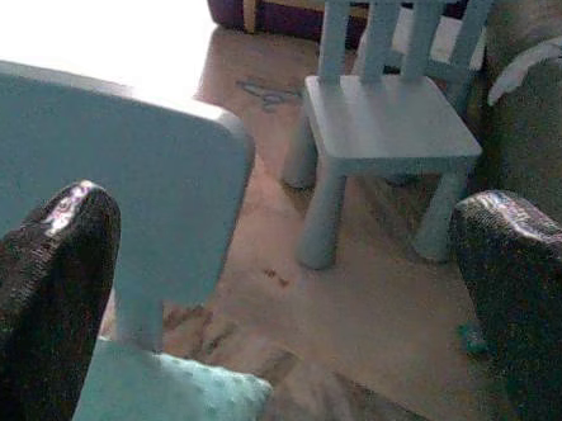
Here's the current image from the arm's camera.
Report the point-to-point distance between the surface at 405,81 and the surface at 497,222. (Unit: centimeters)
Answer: 110.6
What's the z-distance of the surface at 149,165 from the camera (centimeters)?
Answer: 39.2
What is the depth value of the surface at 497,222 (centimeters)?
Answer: 8.9
